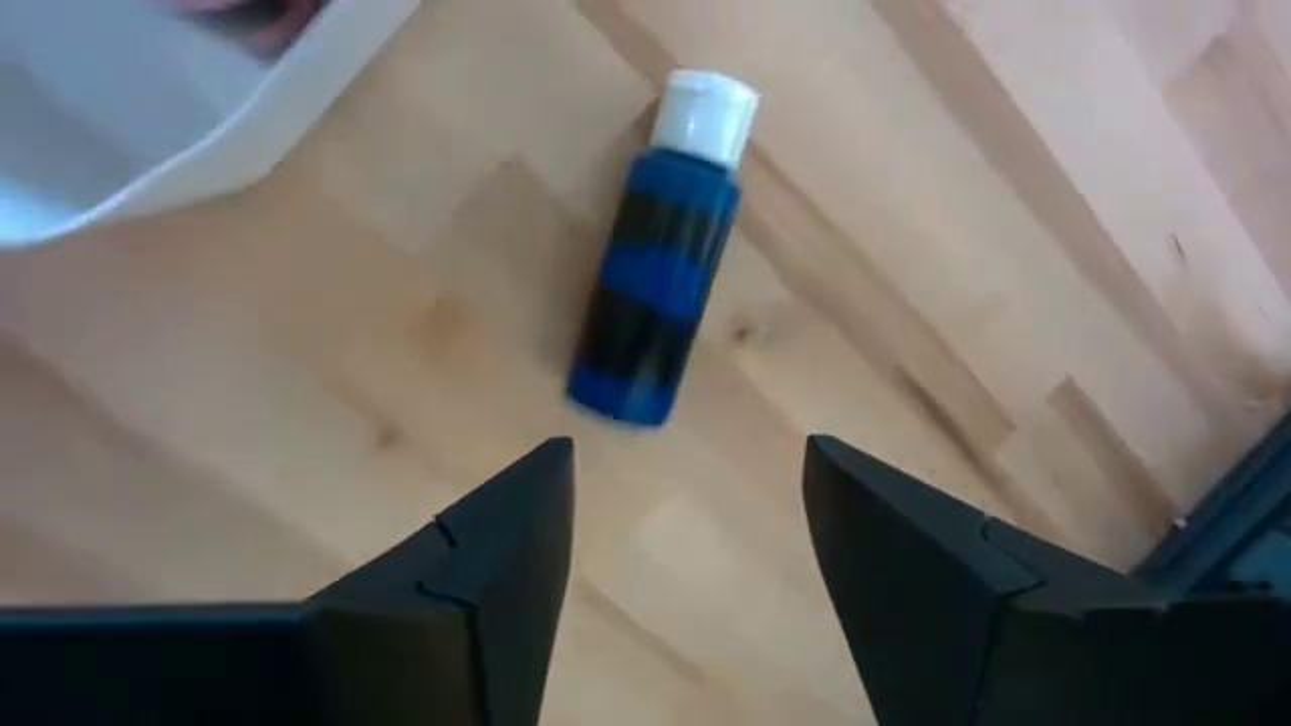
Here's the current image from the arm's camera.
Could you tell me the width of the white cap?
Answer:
Approx. 2.6 centimeters
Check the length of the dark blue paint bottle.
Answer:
Approx. 9.9 centimeters
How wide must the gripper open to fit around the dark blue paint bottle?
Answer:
Approx. 3.0 centimeters
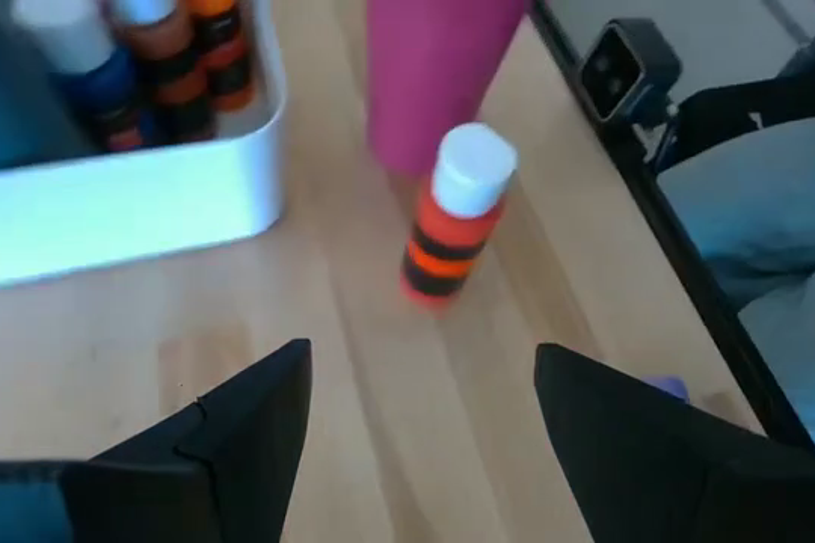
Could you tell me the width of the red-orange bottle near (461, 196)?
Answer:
Approx. 3.0 centimeters
